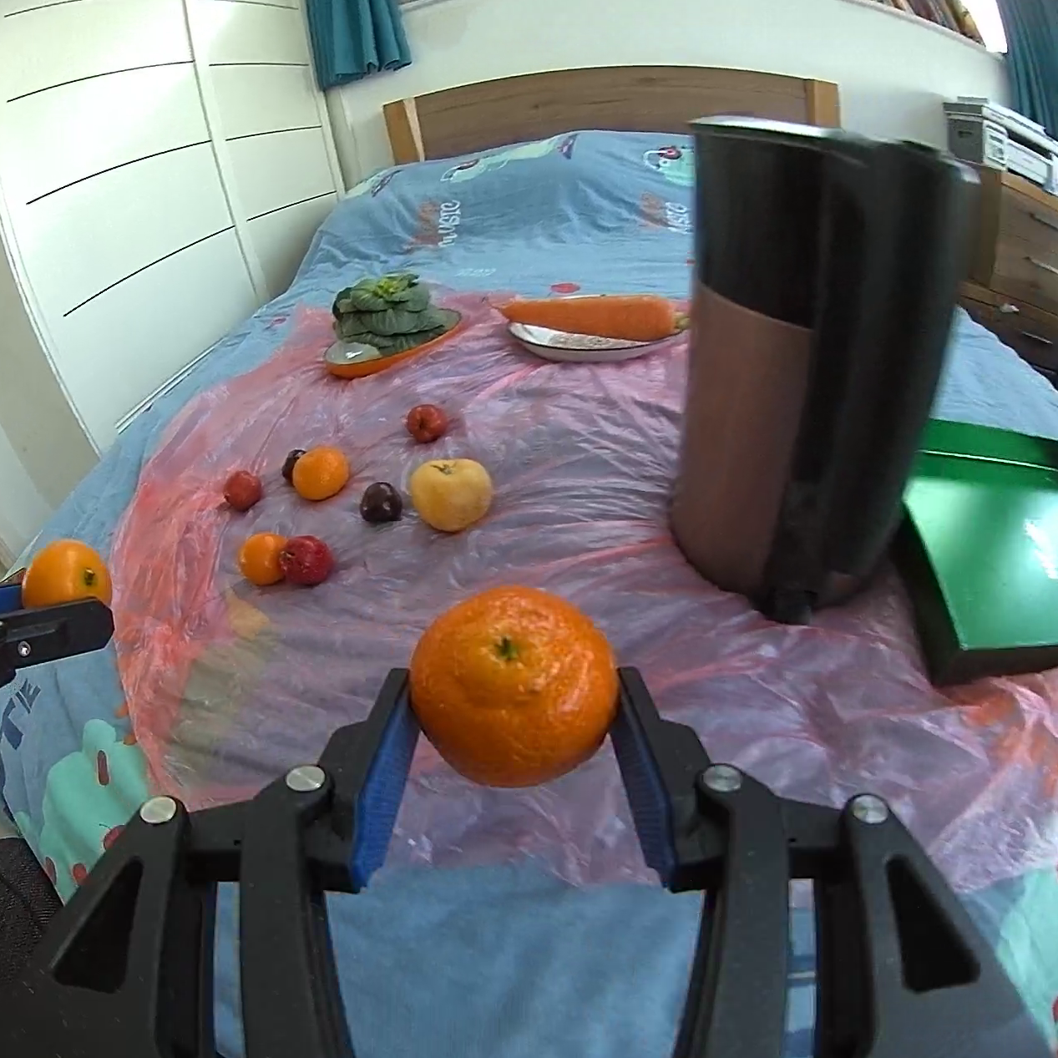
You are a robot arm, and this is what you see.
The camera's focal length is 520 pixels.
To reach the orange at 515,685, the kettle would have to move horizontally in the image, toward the left.
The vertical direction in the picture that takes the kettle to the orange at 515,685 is down.
